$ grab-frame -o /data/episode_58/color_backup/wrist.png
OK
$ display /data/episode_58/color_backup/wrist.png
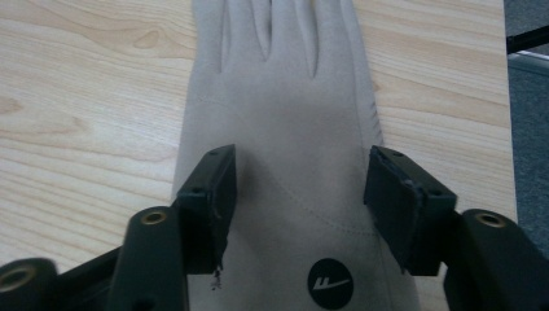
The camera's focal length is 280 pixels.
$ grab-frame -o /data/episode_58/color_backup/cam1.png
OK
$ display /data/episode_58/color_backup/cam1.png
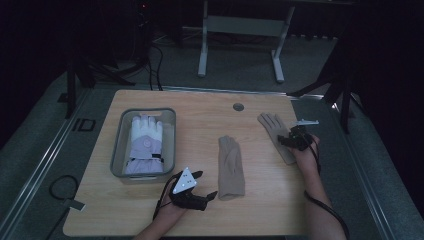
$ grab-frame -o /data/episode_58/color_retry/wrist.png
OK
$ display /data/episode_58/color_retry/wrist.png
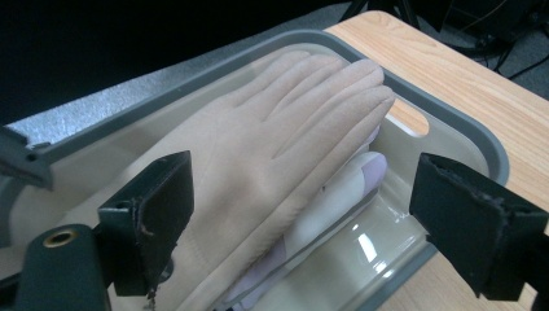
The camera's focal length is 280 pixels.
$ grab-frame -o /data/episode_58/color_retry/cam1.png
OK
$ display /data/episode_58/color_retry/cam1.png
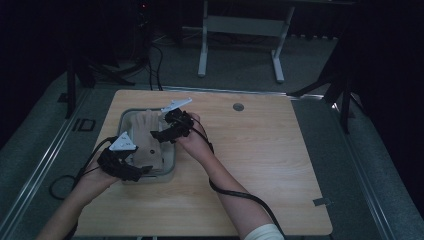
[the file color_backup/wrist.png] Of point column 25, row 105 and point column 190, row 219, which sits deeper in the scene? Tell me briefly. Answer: Point column 25, row 105 is more distant.
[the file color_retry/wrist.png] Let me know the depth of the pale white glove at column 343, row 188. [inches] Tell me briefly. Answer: Depth: 7.0 inches.
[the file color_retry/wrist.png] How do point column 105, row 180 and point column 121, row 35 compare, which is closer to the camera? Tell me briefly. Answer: Closer: point column 105, row 180
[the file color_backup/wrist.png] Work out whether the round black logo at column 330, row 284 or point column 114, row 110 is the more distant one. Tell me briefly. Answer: That's point column 114, row 110.
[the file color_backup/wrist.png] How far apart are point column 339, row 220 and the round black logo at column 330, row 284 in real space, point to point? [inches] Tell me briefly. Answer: About 0.7 inches apart.
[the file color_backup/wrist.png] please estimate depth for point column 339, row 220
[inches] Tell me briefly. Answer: About 3.4 inches from the camera.
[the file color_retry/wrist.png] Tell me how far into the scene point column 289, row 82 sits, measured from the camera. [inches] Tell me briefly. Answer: Roughly 6.7 inches.
